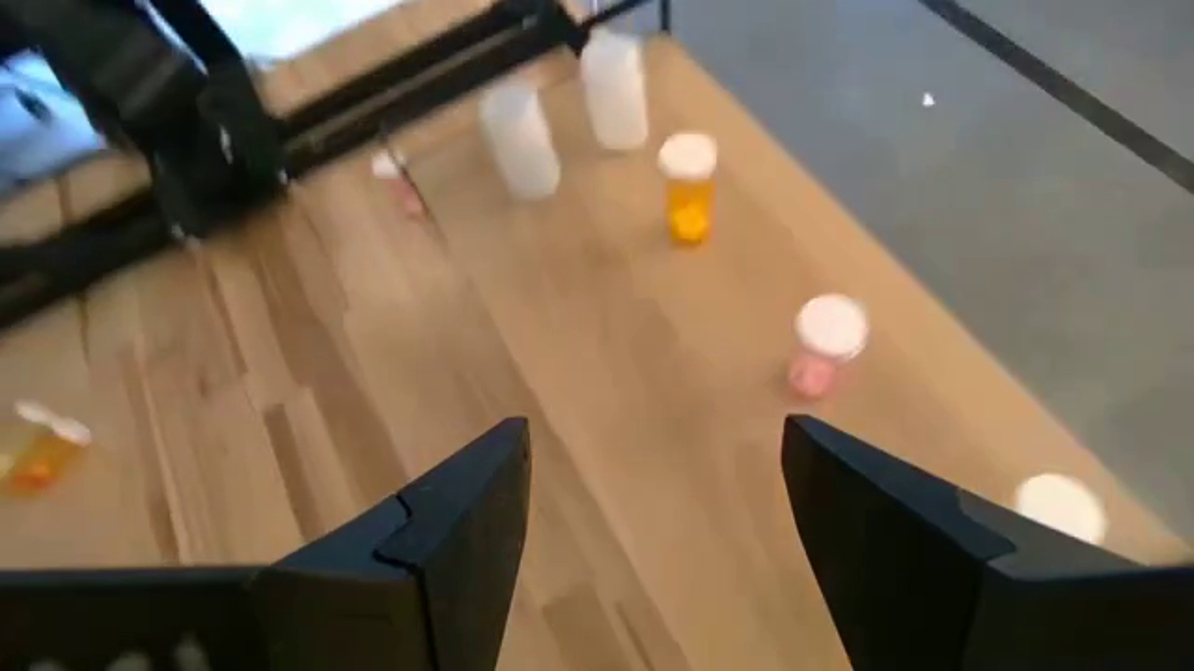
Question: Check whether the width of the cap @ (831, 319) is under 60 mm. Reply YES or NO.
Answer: YES.

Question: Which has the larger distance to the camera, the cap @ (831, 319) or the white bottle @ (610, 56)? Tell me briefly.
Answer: the white bottle

